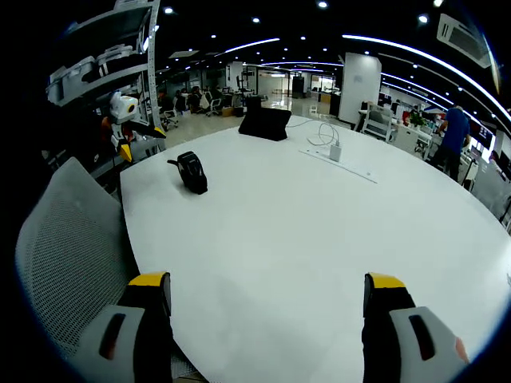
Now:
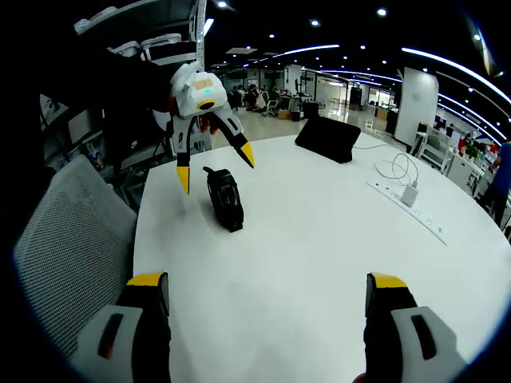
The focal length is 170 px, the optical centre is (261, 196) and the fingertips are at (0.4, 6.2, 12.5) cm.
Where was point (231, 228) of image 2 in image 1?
[199, 191]
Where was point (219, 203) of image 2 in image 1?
[189, 173]
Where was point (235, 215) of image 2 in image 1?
[200, 181]
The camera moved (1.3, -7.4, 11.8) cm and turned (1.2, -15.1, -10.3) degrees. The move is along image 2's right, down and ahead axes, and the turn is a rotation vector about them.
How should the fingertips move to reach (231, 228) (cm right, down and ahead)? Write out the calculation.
Match in image 1: (199, 191)
Lens distortion: small
With the camera's turn undone = (199, 191) rotated by (-1.2, 15.1, 10.3) degrees = (248, 188)
Parallax in y = 188 - 228 = -40 px
Pixels from centre = 188 - 196 = -8 px
Depth = (focal length * move down - pixels from centre * move ahead) / parallax = (170 * (-7.4) - (-8) * 11.8) / (-40) = (-1258 - (-94.4)) / (-40) = -1163.6 / (-40) = 29.1 cm
Right of the camera ~ -5.4 cm
Down from the camera ~ 5.6 cm
From the fingertips = (right, down, depth) - fingertips = (-5.4, 5.6, 29.1) - (0.4, 6.2, 12.5) = (-5.8, -0.6, 16.6) cm
Between the fingers? no
